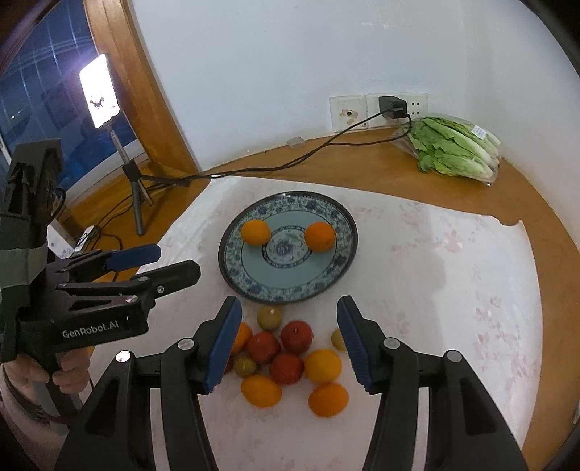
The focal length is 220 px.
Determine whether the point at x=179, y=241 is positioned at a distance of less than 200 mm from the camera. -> No.
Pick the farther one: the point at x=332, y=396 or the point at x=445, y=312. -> The point at x=445, y=312.
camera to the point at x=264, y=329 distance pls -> Around 211 mm.
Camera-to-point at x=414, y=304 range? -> Around 206 mm.
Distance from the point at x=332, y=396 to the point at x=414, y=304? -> Around 128 mm.
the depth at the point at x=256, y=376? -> Around 176 mm.
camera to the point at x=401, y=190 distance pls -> Around 322 mm.
